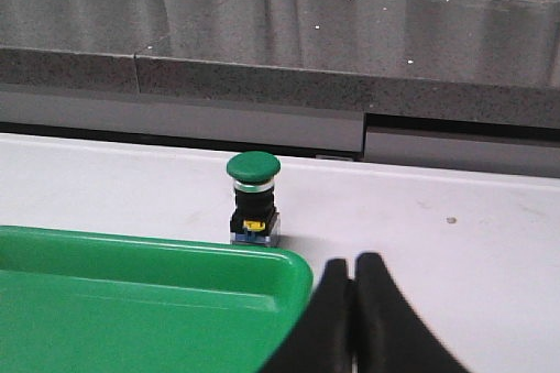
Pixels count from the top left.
### Estimate the sideways and vertical offset of the green tray at (125,331) from the gripper's line of sight.
Left: 0.142 metres, down: 0.154 metres.

### Could you tell me how far to the left or right the green button at (253,166) is from the fingers?
Left: 0.072 metres.

### How far ahead of the fingertips is the green tray at (125,331), measured along the gripper's pointing direction?
Roughly 0.178 metres.

### how far do the fingers have to go forward to get to the green button at (253,166)
Roughly 0.254 metres.

